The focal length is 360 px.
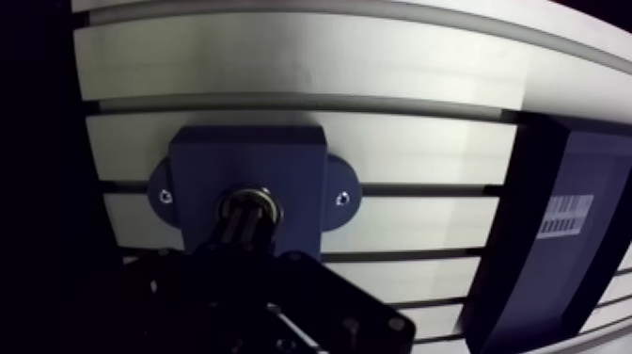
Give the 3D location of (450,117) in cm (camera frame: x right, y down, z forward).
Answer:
(7.7, -3.9, 18.9)

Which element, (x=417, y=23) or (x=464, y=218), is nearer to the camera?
(x=417, y=23)

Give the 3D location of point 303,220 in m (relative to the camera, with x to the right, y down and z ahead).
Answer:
(-0.005, 0.017, 0.185)

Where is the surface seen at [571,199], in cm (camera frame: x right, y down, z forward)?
(18.6, 0.9, 21.0)

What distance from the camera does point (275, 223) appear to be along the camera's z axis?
175 mm

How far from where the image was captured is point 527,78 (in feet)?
0.575

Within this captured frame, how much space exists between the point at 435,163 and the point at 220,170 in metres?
0.119

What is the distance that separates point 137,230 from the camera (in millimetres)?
210

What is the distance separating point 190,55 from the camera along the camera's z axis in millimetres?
163

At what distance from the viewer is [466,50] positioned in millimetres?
168

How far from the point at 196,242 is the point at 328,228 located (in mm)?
74

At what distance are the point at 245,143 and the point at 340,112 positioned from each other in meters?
0.052

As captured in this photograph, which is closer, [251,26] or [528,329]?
[251,26]

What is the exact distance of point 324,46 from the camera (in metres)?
0.165

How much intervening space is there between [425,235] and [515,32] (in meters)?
0.139

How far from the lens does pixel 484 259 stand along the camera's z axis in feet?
0.790

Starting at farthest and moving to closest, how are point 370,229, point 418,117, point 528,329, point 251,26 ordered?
point 528,329
point 370,229
point 418,117
point 251,26

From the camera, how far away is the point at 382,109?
190mm

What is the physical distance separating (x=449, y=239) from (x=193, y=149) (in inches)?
6.64

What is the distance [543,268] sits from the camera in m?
0.243

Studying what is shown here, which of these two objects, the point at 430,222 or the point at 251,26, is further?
the point at 430,222

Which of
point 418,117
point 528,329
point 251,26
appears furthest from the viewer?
point 528,329
